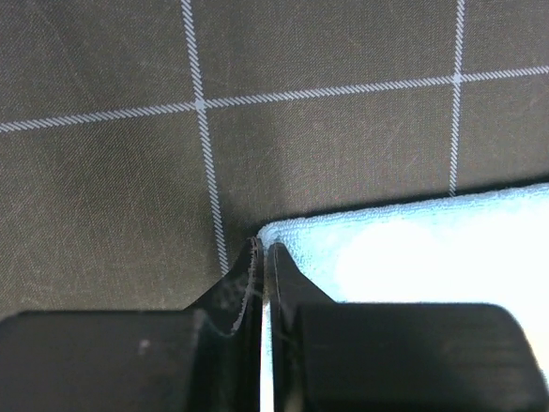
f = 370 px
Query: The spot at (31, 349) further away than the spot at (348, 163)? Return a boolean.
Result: False
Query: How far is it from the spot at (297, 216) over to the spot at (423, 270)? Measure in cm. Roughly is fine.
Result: Approximately 6 cm.
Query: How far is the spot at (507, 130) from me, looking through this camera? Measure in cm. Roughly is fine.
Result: Approximately 16 cm.
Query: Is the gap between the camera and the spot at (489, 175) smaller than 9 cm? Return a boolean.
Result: False
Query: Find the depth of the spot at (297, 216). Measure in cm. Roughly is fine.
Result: Approximately 15 cm.
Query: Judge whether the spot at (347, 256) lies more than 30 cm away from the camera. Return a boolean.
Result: False
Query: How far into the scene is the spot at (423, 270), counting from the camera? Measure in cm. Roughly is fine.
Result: Approximately 17 cm.
